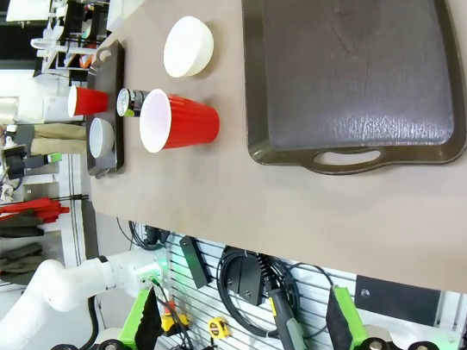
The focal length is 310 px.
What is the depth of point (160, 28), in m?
0.624
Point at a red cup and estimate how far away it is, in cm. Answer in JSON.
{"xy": [174, 121], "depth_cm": 43.5}
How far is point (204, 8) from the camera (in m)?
0.507
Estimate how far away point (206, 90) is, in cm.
52.7
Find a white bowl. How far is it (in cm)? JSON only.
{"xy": [189, 44], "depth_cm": 48.7}
